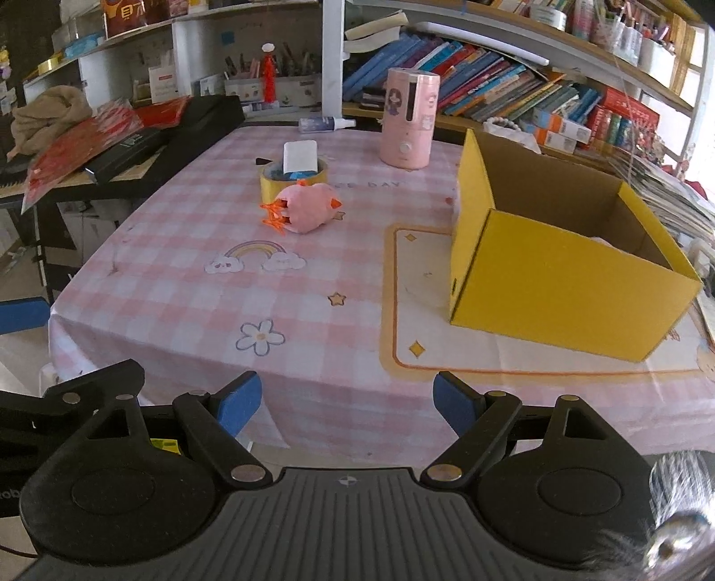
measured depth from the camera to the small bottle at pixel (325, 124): 61.9 centimetres.
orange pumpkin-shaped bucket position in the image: No orange pumpkin-shaped bucket in view.
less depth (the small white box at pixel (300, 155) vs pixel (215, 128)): The small white box at pixel (300, 155).
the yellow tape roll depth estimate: 38.0 centimetres.
